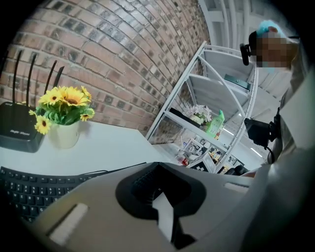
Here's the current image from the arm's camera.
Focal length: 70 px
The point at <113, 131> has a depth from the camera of 0.39 m.
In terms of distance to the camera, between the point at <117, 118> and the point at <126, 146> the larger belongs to the point at <117, 118>.
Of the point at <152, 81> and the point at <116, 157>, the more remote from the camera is the point at <152, 81>.
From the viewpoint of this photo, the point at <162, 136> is 1.01 m away.
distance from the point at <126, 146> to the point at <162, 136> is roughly 0.70 m
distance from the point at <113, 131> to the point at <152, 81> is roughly 0.41 m
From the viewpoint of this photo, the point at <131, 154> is 0.32 m away.
